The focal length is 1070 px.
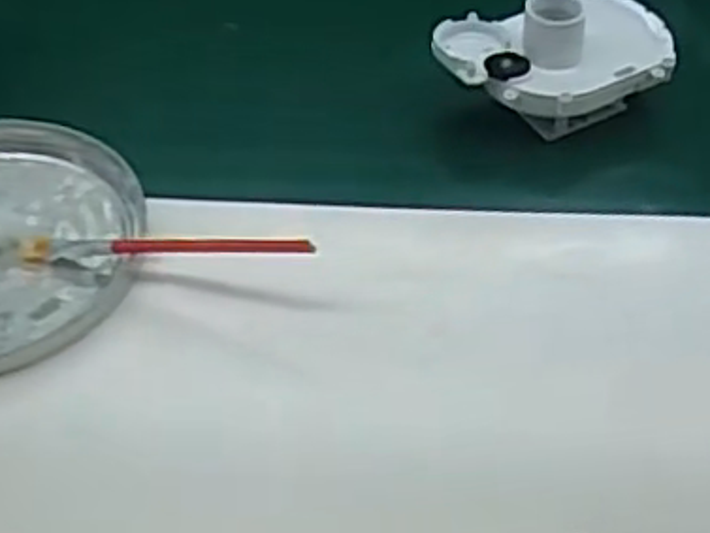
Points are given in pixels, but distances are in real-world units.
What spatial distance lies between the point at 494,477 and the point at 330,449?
0.06 meters

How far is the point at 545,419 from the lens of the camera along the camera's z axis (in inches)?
14.77

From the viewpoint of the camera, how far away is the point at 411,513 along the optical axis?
1.170 ft

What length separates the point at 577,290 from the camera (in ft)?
1.35

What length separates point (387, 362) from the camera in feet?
1.30

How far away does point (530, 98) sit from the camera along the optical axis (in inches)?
18.09

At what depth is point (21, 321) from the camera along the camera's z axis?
1.381ft

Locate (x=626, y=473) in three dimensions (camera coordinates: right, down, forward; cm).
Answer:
(9.3, 7.1, 35.8)

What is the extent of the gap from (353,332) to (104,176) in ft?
0.43

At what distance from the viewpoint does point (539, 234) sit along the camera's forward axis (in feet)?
1.42

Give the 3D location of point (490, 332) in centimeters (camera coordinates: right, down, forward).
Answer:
(5.1, 2.5, 40.1)

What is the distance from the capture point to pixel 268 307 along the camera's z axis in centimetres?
41.6

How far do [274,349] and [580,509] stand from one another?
0.421 feet

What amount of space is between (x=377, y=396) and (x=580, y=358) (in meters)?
0.08

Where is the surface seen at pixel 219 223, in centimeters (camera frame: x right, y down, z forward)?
(-5.3, -1.7, 44.2)

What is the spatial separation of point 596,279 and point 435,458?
0.338 ft

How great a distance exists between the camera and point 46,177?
472 millimetres

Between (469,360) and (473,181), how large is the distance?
14.6cm
